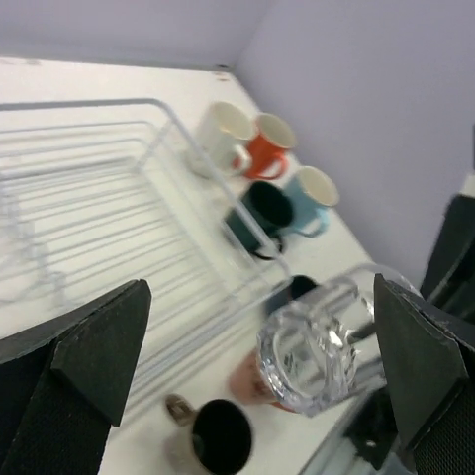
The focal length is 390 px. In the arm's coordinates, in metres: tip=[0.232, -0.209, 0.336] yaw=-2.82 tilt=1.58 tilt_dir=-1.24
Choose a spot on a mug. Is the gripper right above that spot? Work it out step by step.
Mug: at (214, 435)
Going straight down, the gripper lands at: (73, 470)
Error right in the picture ≈ 0.122 m
Error up in the picture ≈ 0.041 m
Picture right, in the arm's axes = (cos(yaw), sin(yaw)) = (cos(-2.82), sin(-2.82)) = (-0.949, -0.316)
Picture up, in the arm's axes = (-sin(yaw), cos(yaw)) = (0.316, -0.949)
Move = error right · picture right + error up · picture up = 0.122 · (-0.949, -0.316) + 0.041 · (0.316, -0.949) = (-0.103, -0.077) m
Goal = tip + move = (0.232, -0.209) + (-0.103, -0.077) = (0.129, -0.286) m
Distance to move = √((-0.103)² + (-0.077)²) = 0.129 m
Lined up (within 0.02 m)? 0.129 ≥ 0.02, so no
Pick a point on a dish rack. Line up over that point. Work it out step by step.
Dish rack: at (79, 198)
Going straight down, the gripper lands at: (73, 470)
Error right in the picture ≈ -0.096 m
Error up in the picture ≈ 0.299 m
Picture right, in the arm's axes = (cos(yaw), sin(yaw)) = (cos(-2.82), sin(-2.82)) = (-0.949, -0.316)
Picture up, in the arm's axes = (-sin(yaw), cos(yaw)) = (0.316, -0.949)
Move = error right · picture right + error up · picture up = -0.096 · (-0.949, -0.316) + 0.299 · (0.316, -0.949) = (0.186, -0.253) m
Goal = tip + move = (0.232, -0.209) + (0.186, -0.253) = (0.418, -0.462) m
Distance to move = √(0.186² + (-0.253)²) = 0.314 m
Lined up before the move (within 0.02 m)? 0.314 ≥ 0.02, so no
